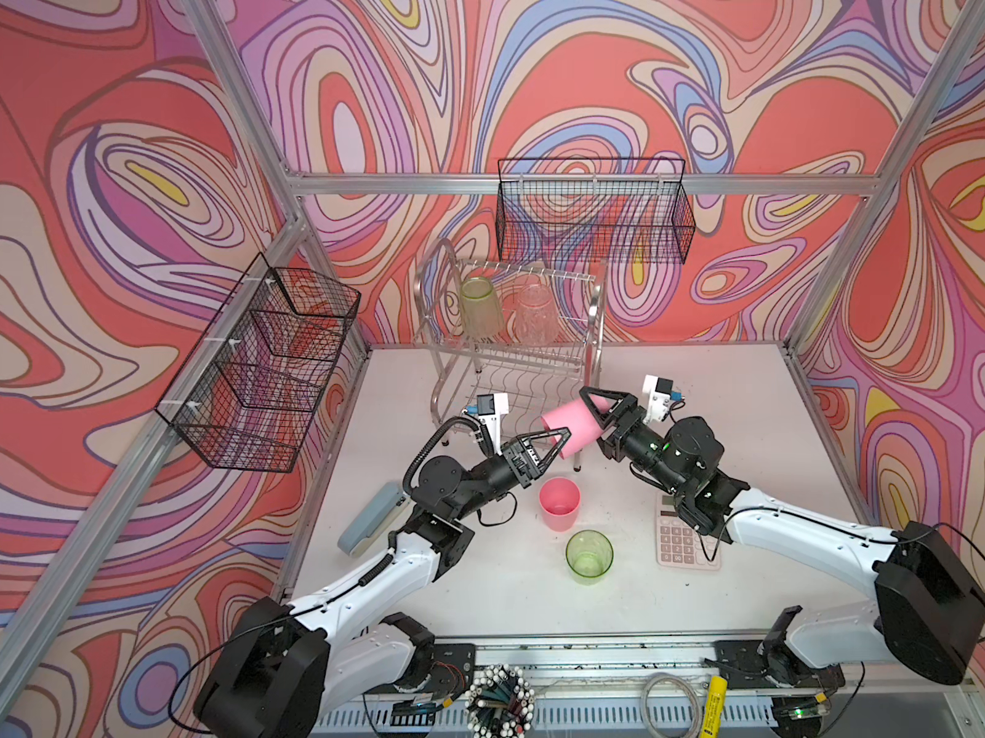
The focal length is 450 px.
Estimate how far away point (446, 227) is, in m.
1.024
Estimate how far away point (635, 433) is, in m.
0.676
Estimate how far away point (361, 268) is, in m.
1.082
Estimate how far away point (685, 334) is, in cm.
127.7
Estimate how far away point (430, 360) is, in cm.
92.0
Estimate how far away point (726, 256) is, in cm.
108.7
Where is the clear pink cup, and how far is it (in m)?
(535, 309), 0.812 m
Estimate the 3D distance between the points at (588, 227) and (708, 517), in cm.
70.7
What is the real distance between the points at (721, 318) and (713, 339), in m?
0.073
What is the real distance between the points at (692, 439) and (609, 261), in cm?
64.8
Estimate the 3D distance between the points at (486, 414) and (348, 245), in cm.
65.1
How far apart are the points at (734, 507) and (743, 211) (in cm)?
71.9
